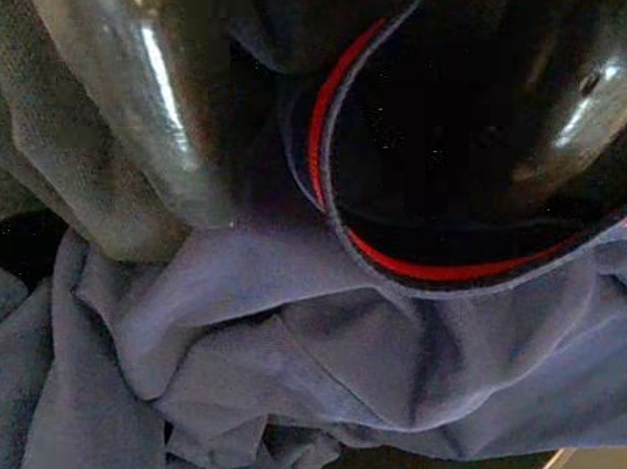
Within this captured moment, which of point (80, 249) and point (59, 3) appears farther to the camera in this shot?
point (80, 249)

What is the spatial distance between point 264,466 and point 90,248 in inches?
4.26

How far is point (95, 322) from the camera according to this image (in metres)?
0.13

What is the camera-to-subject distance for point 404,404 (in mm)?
142

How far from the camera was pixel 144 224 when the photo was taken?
105 millimetres

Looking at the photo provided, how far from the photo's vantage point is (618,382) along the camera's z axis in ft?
0.62

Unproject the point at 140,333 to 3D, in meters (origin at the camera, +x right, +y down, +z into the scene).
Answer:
(-0.038, 0.022, 0.121)

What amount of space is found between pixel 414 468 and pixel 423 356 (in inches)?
5.34

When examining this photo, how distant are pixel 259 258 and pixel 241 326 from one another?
0.112ft

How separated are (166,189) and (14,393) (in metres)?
0.07

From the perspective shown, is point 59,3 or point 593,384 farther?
point 593,384

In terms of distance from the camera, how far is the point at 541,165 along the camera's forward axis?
67 mm

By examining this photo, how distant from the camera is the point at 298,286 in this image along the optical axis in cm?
11.3

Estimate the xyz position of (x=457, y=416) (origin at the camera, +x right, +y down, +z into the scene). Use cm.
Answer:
(3.9, 4.9, 14.1)

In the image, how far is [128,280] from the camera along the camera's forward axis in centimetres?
12.3

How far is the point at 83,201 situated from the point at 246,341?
5.5 cm

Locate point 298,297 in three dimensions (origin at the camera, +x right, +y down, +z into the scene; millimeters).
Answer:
(-3, 14, 118)

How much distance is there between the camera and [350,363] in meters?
0.14

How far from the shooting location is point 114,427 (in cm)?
12.5

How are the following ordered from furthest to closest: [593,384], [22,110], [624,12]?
[593,384], [22,110], [624,12]

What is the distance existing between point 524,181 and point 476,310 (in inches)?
2.69

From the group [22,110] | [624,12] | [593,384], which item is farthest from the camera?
[593,384]

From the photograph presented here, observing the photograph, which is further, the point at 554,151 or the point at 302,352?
the point at 302,352
